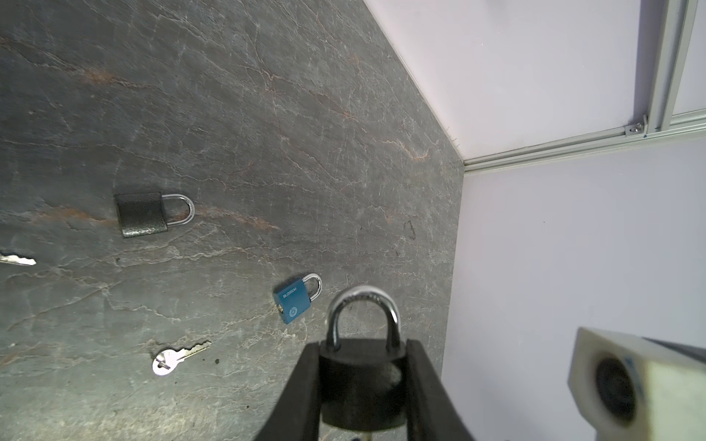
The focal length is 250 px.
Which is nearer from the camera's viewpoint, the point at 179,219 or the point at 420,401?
the point at 420,401

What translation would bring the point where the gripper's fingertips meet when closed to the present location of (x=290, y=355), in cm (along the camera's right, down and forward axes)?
(-7.9, 10.3, 20.1)

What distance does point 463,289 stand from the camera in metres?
0.658

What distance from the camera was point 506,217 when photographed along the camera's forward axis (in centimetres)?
66.8

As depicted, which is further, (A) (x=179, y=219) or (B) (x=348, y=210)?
(B) (x=348, y=210)

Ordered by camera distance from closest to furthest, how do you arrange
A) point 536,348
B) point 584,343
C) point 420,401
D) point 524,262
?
point 420,401 < point 584,343 < point 536,348 < point 524,262

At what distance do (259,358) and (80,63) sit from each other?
0.280 meters

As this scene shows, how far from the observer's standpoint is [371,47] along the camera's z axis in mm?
442

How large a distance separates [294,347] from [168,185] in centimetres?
21.2

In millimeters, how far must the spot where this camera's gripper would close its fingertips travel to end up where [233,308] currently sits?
204

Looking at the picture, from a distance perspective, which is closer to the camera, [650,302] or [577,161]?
[650,302]

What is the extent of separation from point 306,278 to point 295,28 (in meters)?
0.302

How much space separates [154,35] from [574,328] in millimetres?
780

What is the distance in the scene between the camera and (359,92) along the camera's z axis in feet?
1.353

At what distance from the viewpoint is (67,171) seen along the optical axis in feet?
0.576

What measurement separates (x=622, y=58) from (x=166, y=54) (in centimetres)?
70.7

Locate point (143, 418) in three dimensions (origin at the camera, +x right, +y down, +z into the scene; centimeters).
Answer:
(-17.1, 15.0, 19.7)

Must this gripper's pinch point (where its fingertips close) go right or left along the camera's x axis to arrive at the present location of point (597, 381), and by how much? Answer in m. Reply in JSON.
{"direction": "right", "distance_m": 0.092}

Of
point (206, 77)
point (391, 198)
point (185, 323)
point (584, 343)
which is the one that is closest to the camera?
point (584, 343)

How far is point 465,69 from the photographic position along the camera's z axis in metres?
0.537

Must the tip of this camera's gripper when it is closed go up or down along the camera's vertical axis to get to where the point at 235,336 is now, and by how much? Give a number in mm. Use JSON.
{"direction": "down", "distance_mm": 62}

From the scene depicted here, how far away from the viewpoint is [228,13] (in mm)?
262

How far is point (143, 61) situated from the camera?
0.209 metres

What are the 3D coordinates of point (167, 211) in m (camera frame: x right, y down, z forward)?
(-0.166, -0.004, 0.215)

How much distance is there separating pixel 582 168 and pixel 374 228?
0.567 m

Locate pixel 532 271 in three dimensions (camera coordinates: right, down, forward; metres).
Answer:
(0.416, 0.121, 0.587)

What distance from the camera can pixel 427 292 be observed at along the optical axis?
54.2 cm
